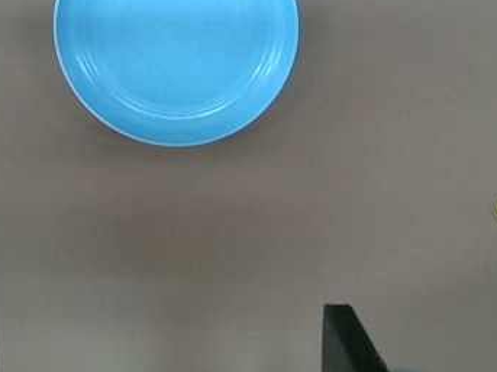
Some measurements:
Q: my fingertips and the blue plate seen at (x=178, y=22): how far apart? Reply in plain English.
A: Roughly 0.332 m.
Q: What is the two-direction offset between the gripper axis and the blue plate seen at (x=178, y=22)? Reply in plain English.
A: The gripper should go 0.003 m left and 0.104 m up.
